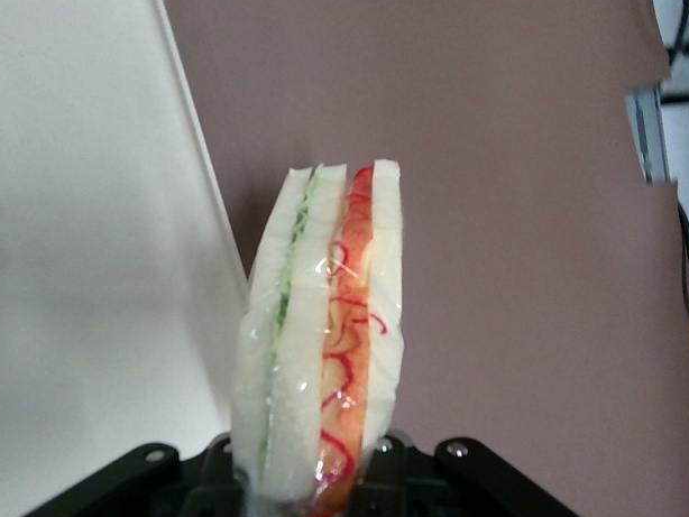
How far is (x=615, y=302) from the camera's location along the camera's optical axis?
35.3 centimetres

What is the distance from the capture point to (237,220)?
0.831 ft

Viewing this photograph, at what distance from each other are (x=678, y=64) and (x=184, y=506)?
490 millimetres

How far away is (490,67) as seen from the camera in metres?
0.316

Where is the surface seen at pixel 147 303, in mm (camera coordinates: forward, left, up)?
(236, 108, -25)

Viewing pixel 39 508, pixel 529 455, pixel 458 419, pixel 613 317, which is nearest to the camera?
pixel 39 508

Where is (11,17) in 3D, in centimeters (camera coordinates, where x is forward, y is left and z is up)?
(21.6, 16.7, 12.1)

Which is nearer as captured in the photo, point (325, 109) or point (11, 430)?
point (11, 430)

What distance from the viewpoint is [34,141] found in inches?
8.60

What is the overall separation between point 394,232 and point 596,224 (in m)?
0.287

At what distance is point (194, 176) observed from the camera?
24.4 cm

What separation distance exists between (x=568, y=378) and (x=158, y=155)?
1.085 ft

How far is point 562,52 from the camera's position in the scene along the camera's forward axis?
1.110 ft

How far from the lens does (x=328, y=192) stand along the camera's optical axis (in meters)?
0.145

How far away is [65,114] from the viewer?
0.223 meters

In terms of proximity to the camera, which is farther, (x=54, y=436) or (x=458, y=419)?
(x=458, y=419)

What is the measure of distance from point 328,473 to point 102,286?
186 mm

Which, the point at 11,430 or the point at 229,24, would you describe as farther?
the point at 229,24

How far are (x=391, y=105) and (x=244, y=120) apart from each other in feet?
0.323

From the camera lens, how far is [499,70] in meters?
0.319

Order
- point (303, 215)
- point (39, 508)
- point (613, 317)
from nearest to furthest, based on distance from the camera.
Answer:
1. point (39, 508)
2. point (303, 215)
3. point (613, 317)

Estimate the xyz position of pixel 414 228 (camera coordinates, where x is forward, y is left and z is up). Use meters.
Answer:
(0.293, -0.047, 0.020)

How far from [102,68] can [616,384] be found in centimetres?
42.7
